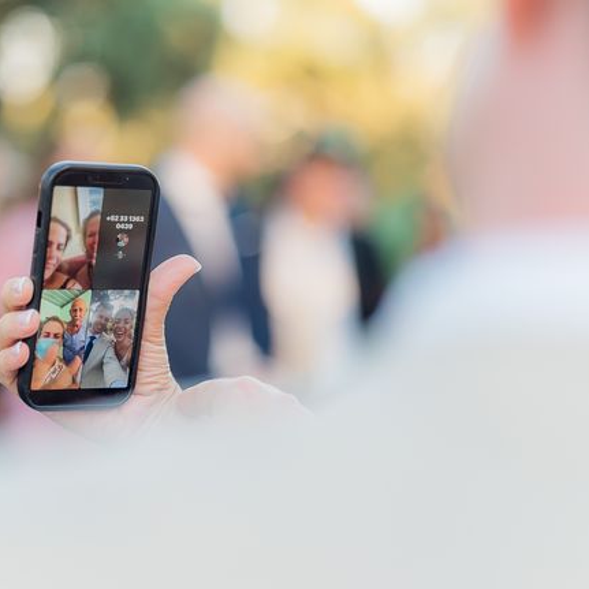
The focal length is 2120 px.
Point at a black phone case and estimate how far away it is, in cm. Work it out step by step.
Position in the image: (38, 282)
Edge pixels: (74, 407), (93, 164)
Size in the image = sqrt((93 - 74)**2 + (407 - 164)**2) = 244 px
True size ~ 15.1 cm
Distance from the camera = focal length * true size / size in the image = 2120 * 15.1 / 244 = 131.2 cm
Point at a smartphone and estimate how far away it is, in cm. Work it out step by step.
Position in the image: (89, 284)
Edge pixels: (73, 407), (105, 164)
Size in the image = sqrt((105 - 73)**2 + (407 - 164)**2) = 245 px
True size ~ 15.3 cm
Distance from the camera = focal length * true size / size in the image = 2120 * 15.3 / 245 = 132.4 cm
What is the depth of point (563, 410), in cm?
95.6
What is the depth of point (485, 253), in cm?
97.8
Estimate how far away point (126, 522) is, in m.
1.00
